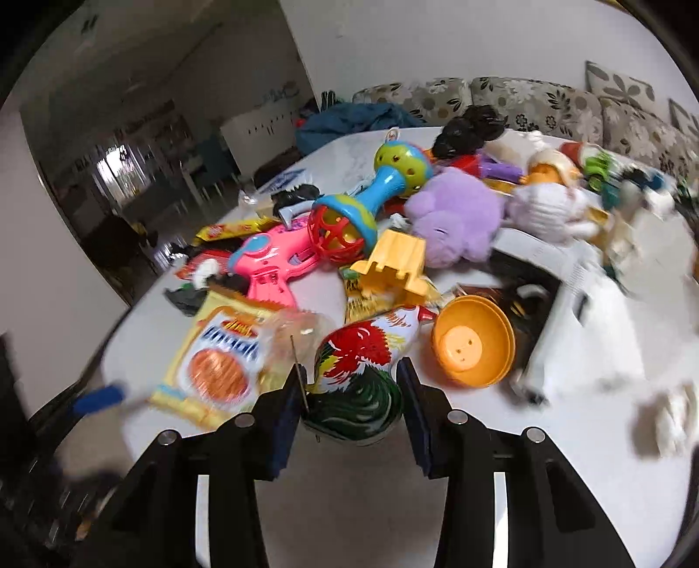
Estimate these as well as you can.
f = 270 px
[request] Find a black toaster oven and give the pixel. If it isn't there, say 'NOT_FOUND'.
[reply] NOT_FOUND
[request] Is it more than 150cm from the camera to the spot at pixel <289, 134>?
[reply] yes
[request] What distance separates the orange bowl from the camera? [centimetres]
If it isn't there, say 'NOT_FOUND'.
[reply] 13.2cm
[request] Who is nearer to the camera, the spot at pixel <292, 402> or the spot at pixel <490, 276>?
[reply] the spot at pixel <292, 402>
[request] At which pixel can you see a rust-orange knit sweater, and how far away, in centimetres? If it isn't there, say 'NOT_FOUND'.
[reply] NOT_FOUND
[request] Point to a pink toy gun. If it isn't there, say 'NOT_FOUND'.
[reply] <271, 261>
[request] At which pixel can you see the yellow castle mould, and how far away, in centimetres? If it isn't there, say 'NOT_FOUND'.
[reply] <393, 266>, 14.6cm
